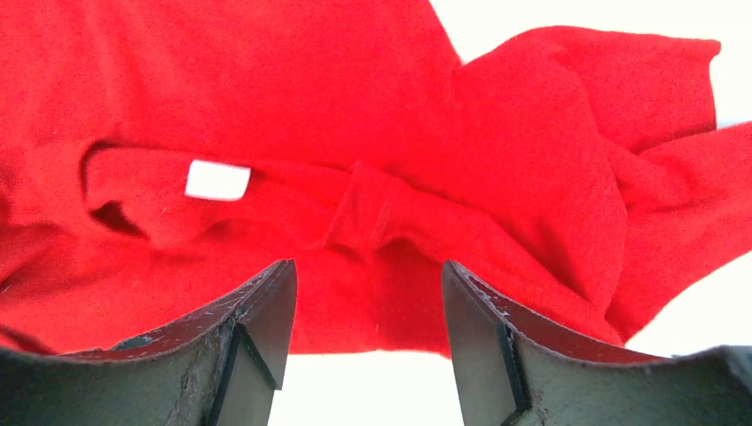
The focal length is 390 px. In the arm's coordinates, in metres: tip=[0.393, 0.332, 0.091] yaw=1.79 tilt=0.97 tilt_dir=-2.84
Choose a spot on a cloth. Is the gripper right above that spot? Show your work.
Cloth: pixel (534, 163)
Going straight down, the gripper lands at: (379, 263)
Error right in the picture ≈ 0.079 m
Error up in the picture ≈ 0.051 m
Picture right, in the arm's axes = (cos(yaw), sin(yaw)) = (cos(1.79), sin(1.79)) = (-0.217, 0.976)
Picture up, in the arm's axes = (-sin(yaw), cos(yaw)) = (-0.976, -0.217)
Move = error right · picture right + error up · picture up = 0.079 · (-0.217, 0.976) + 0.051 · (-0.976, -0.217) = (-0.067, 0.066) m
Goal = tip + move = (0.393, 0.332) + (-0.067, 0.066) = (0.326, 0.398) m
Length of the move = √((-0.067)² + 0.066²) = 0.094 m
Lined up (within 0.02 m)? 0.094 ≥ 0.02, so no
